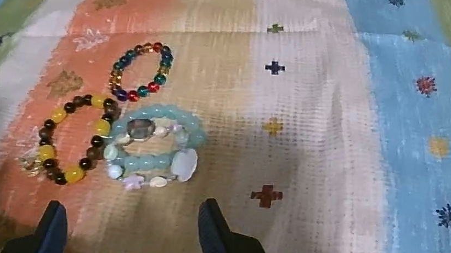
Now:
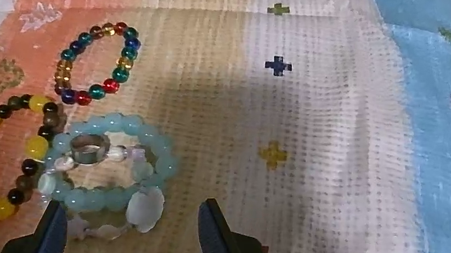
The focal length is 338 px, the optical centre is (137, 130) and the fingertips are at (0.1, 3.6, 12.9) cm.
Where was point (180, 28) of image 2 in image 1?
[202, 45]
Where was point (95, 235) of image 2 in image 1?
[148, 185]
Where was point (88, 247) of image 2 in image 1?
[142, 194]
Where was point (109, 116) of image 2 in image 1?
[153, 106]
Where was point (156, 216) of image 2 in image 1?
[192, 169]
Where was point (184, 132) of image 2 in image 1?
[208, 115]
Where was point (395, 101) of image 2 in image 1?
[363, 87]
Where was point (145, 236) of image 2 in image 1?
[185, 183]
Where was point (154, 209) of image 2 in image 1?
[191, 164]
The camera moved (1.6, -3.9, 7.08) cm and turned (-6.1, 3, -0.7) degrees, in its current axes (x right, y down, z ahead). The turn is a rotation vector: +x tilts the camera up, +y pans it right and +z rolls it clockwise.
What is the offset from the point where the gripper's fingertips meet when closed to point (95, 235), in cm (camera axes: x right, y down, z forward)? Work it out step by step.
In image 1: (148, 185)
Lens distortion: small
Corrected for the turn = (148, 185) rotated by (6.1, -3, 0.7) degrees = (130, 149)
Parallax in y = 149 - 235 = -86 px
Pixels from centre = 149 - 130 = 19 px
Depth = (focal length · move down - pixels from centre · move ahead) / parallax = (338 · (-3.9) - 19 · 7.08) / (-86) = (-1318.2 - 134.52) / (-86) = -1452.72 / (-86) = 16.9 cm
Right of the camera ≈ -2.2 cm
Down from the camera ≈ 5.5 cm
From the fingertips = (right, down, depth) - fingertips = (-2.2, 5.5, 16.9) - (0.1, 3.6, 12.9) = (-2.3, 1.9, 4.0) cm
Is that point where the fingertips would close? no
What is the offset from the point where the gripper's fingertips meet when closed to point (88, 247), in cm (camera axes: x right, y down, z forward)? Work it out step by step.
In image 1: (142, 194)
Lens distortion: small
Corrected for the turn = (142, 194) rotated by (6.1, -3, 0.7) degrees = (124, 157)
Parallax in y = 157 - 247 = -90 px
Pixels from centre = 157 - 130 = 27 px
Depth = (focal length · move down - pixels from centre · move ahead) / parallax = (338 · (-3.9) - 27 · 7.08) / (-90) = (-1318.2 - 191.16) / (-90) = -1509.36 / (-90) = 16.8 cm
Right of the camera ≈ -2.6 cm
Down from the camera ≈ 6.2 cm
From the fingertips = (right, down, depth) - fingertips = (-2.6, 6.2, 16.8) - (0.1, 3.6, 12.9) = (-2.7, 2.6, 3.9) cm
Is that point where the fingertips would close? no
